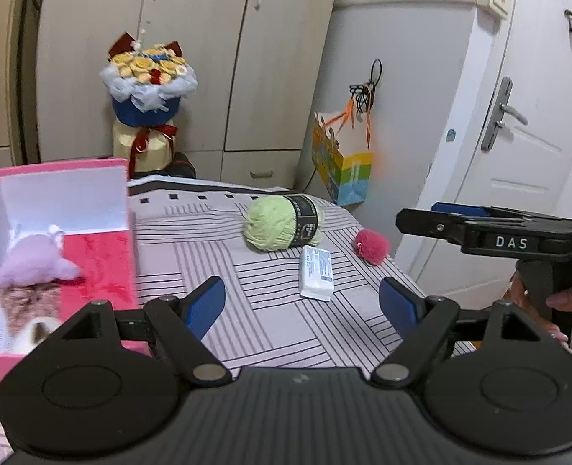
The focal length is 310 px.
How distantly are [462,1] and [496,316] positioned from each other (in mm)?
810

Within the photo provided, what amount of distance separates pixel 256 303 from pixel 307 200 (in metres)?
0.18

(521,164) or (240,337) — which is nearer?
(240,337)

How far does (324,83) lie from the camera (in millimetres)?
1154

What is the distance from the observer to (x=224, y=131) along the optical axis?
1.11 meters

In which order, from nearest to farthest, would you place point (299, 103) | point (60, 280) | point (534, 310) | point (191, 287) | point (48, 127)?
point (534, 310) → point (60, 280) → point (191, 287) → point (48, 127) → point (299, 103)

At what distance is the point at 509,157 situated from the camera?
2.580ft

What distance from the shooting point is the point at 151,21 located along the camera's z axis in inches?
29.54

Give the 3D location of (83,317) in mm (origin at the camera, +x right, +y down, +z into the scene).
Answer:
(-66, 29, 83)

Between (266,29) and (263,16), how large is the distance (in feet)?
0.18

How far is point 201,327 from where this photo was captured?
119 mm

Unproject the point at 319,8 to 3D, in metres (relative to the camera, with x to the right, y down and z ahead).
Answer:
(0.118, -0.841, 0.952)

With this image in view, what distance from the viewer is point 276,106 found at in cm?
113.6

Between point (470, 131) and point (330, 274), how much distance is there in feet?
1.95

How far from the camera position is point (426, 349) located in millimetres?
69

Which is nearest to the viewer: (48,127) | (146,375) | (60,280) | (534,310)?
(146,375)

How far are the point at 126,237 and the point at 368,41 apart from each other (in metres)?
0.96

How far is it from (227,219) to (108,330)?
0.44 metres

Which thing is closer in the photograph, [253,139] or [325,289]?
[325,289]

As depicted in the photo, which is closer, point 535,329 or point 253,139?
point 535,329

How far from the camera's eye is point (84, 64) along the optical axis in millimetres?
727

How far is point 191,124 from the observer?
1029 mm

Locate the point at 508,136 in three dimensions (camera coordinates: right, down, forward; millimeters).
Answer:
(669, -279, 734)
